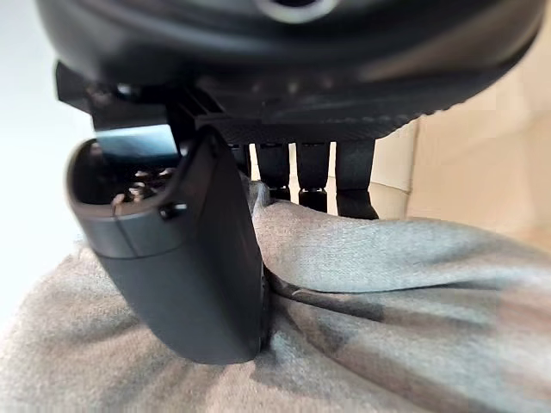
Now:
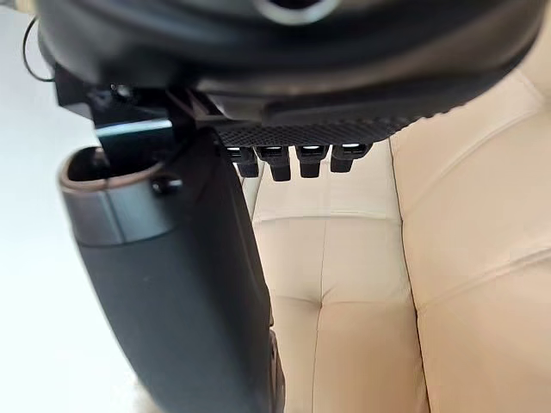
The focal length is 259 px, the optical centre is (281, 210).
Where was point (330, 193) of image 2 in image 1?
hidden
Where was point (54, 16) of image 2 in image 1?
on the gripper
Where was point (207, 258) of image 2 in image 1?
on the gripper
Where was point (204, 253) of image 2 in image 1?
on the gripper
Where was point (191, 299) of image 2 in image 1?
on the gripper
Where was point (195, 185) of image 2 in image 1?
on the gripper
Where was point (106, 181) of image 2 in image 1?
on the gripper
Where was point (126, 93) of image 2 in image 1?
on the gripper
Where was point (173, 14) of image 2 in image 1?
on the gripper
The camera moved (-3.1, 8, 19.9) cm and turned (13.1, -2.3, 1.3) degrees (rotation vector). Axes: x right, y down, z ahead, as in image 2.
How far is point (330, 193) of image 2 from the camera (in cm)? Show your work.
Same point in image 1: hidden, so can't triangulate
Depth: about 64.1 cm
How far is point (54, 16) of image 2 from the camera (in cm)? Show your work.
Same point in image 1: it moves with the camera, so can't triangulate
Depth: about 4.1 cm
